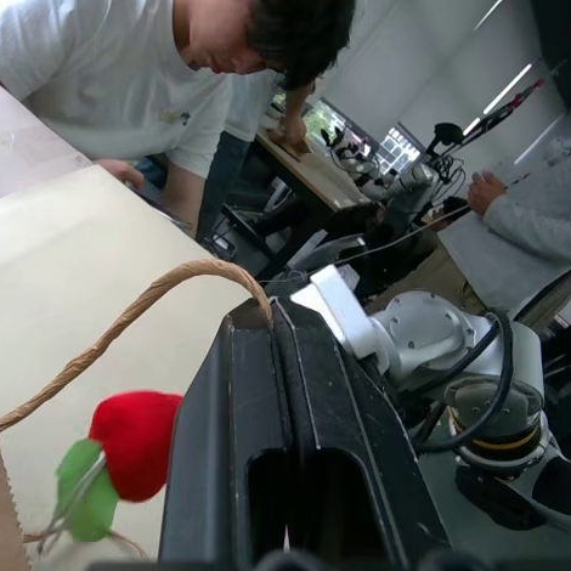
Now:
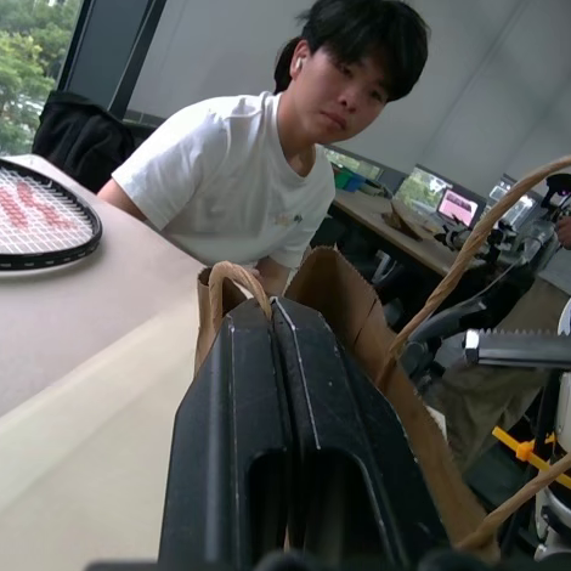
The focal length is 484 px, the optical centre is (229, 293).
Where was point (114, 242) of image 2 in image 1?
out of view
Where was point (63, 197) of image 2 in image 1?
out of view
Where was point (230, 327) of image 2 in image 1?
on the gripper
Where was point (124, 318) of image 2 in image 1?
out of view
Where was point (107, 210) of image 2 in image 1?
out of view
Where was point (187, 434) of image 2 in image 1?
on the gripper
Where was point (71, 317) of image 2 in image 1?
out of view
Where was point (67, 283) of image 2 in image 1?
out of view
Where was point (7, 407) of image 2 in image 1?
out of view
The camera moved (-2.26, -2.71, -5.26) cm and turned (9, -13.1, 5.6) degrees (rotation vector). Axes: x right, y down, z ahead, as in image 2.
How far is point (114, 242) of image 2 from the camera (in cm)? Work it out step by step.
In image 1: out of view, so can't triangulate
Depth by eye ≈ 65.0 cm
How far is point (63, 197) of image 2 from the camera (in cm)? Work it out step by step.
In image 1: out of view, so can't triangulate
Depth by eye ≈ 66.8 cm
